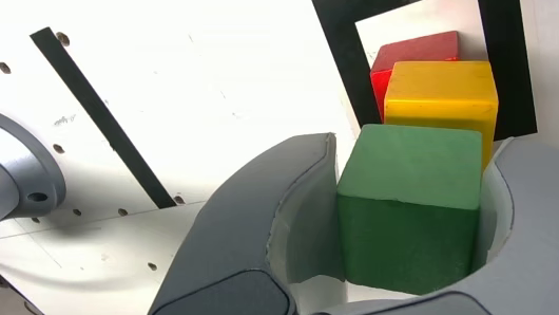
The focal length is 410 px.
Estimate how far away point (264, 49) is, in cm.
23.8
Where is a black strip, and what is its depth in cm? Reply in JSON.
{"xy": [45, 40], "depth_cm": 26.7}
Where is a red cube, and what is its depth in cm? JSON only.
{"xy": [435, 48], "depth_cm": 19.7}
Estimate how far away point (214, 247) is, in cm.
8.0
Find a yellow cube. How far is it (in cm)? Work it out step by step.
Pixel: (429, 93)
Edge pixels: (385, 100), (496, 116)
Apparent size = sqrt((496 - 385)^2 + (116 - 100)^2) = 112 px
Actual size: about 3.9 cm
Distance = focal length * actual size / apparent size = 410 * 3.9 / 112 = 14.3 cm
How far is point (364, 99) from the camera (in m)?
0.242
